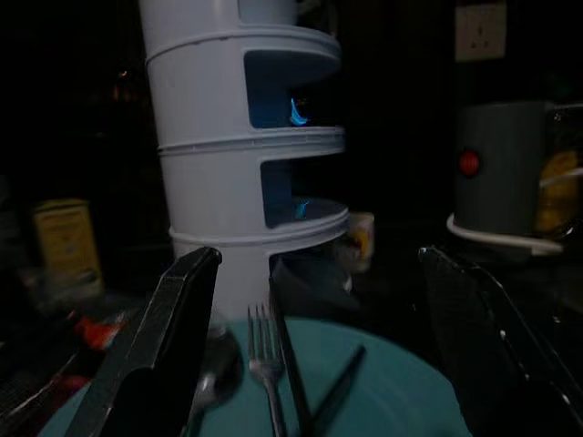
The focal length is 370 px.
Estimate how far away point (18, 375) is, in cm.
26.3
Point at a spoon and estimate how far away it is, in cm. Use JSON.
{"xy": [221, 368], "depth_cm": 22.7}
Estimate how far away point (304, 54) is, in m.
0.389
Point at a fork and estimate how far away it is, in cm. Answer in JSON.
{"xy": [266, 363], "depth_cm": 24.1}
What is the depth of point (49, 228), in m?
0.490
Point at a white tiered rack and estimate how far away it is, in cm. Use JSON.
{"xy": [225, 59], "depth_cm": 36.3}
